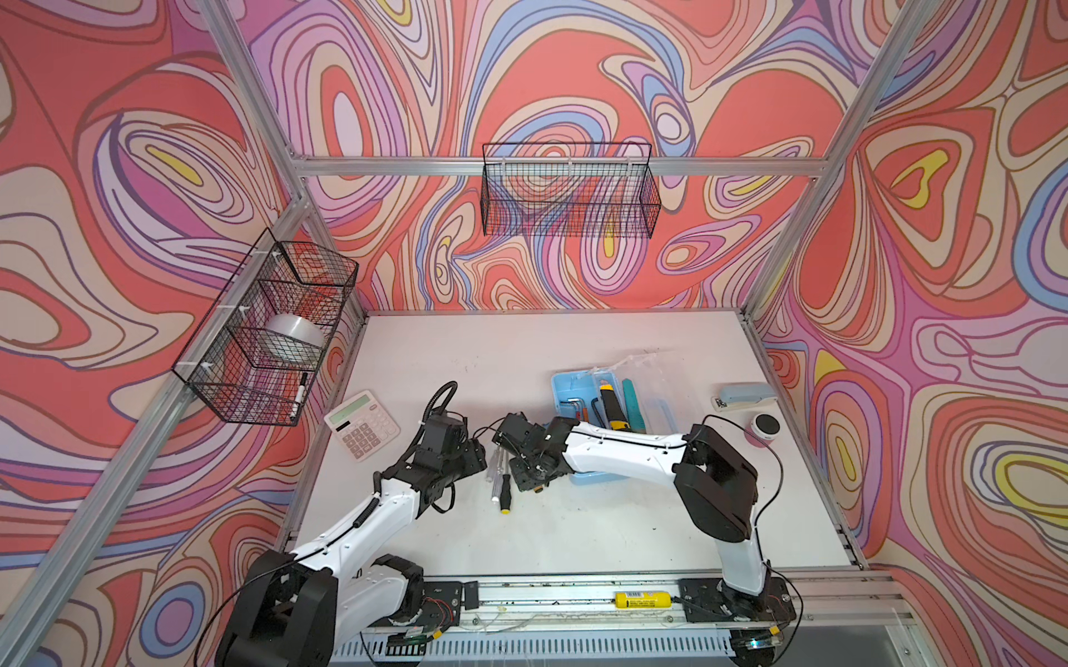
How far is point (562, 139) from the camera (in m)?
0.91
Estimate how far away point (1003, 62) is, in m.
0.59
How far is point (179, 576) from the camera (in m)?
0.62
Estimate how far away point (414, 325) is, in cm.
127.5
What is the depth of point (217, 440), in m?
0.72
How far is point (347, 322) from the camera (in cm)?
121.9
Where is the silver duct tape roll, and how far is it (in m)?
(296, 341), 0.711 m
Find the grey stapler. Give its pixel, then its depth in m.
(733, 396), 0.984 m
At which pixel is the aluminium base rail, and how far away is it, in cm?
(867, 600), 76.9 cm
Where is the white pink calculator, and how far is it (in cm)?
(364, 426), 96.5 cm
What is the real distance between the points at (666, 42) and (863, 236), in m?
0.56
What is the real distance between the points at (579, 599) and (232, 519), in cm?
65.5
